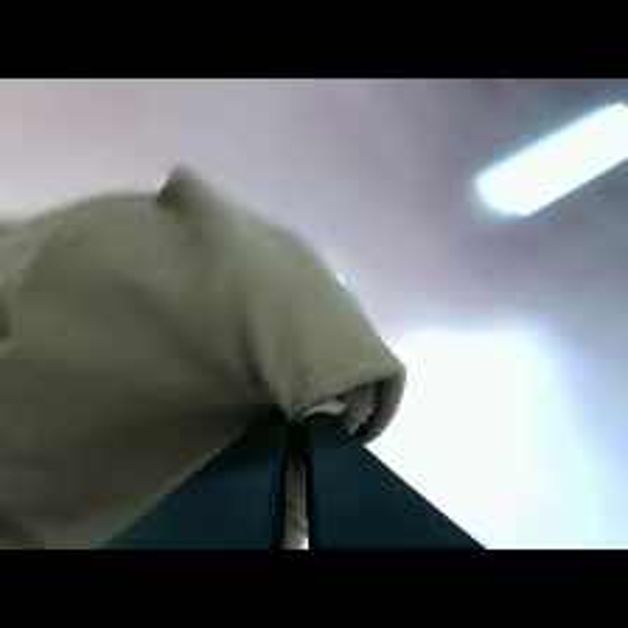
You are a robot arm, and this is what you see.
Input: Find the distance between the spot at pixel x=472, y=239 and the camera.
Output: 53.9 cm.
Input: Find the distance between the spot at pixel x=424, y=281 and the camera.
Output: 51.2 cm.
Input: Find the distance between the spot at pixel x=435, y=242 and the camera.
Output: 52.7 cm.
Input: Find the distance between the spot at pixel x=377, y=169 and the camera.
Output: 53.0 cm.
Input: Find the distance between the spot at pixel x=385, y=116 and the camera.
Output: 55.0 cm.
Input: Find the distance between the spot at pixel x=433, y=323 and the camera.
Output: 50.2 cm.
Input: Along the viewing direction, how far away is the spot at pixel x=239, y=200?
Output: 48.3 cm.
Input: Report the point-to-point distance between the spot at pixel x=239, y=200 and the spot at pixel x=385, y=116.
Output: 15.5 cm.
